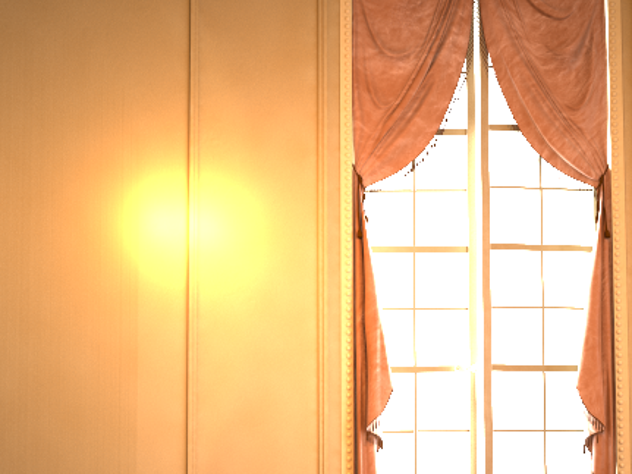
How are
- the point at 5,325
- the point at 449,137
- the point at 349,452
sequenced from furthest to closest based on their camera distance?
the point at 449,137, the point at 349,452, the point at 5,325

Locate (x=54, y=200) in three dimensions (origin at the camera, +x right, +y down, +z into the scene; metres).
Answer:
(-1.18, -0.16, 5.97)

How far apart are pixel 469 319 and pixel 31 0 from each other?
8.62ft

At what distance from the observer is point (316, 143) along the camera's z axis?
6.55 metres

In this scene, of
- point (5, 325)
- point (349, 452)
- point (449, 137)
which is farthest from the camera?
point (449, 137)

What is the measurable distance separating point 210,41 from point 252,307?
131 centimetres

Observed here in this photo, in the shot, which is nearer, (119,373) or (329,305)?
(119,373)

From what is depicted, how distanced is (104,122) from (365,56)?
1388 mm

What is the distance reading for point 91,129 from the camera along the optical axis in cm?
612

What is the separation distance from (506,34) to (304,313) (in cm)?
177

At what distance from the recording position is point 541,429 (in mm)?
6531

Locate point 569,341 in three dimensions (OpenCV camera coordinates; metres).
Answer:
(1.31, 0.54, 6.63)

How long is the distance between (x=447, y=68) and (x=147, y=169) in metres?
1.63

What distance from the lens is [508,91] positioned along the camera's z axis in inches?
263

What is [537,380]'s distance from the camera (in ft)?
21.6

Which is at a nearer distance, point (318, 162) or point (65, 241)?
point (65, 241)

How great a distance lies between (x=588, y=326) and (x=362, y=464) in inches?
51.3

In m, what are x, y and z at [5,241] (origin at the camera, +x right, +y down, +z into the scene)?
(-1.36, 0.02, 5.80)

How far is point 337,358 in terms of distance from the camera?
640cm

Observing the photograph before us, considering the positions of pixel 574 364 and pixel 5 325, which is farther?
pixel 574 364

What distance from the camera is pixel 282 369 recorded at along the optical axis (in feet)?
20.8

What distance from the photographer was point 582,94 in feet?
21.7

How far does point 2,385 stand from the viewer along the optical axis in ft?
18.7
